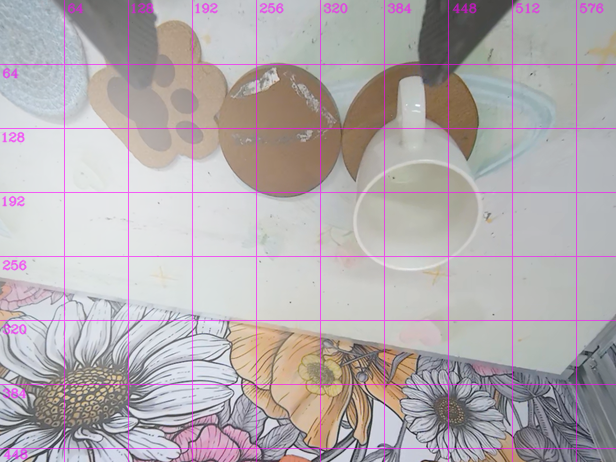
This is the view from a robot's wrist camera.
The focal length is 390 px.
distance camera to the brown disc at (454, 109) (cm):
33
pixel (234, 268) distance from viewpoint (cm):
46
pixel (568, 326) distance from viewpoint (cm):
46
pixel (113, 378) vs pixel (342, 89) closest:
pixel (342, 89)
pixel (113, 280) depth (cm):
49
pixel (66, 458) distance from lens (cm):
37
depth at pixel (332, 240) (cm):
42
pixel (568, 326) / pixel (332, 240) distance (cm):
29
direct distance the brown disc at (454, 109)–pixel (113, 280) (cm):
43
